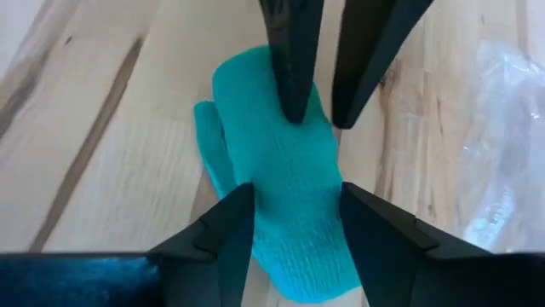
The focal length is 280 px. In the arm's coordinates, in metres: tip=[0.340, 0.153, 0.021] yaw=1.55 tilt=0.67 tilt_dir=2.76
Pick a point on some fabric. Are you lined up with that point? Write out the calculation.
Fabric: pixel (266, 152)
Spot straight below the gripper: (298, 198)
Offset right in the image ≈ -0.014 m
Offset up in the image ≈ 0.017 m
Image right, in the arm's axes = (cos(yaw), sin(yaw)) = (cos(1.55), sin(1.55)) = (0.021, 1.000)
Image up, in the arm's axes = (-sin(yaw), cos(yaw)) = (-1.000, 0.021)
Move = offset right × image right + offset up × image up = -0.014 × (0.021, 1.000) + 0.017 × (-1.000, 0.021) = (-0.017, -0.014) m
New position = tip + move = (0.340, 0.153) + (-0.017, -0.014) = (0.323, 0.139) m
Distance to move = √((-0.017)² + (-0.014)²) = 0.022 m
Lined up (within 0.02 m)? 0.022 ≥ 0.02, so no
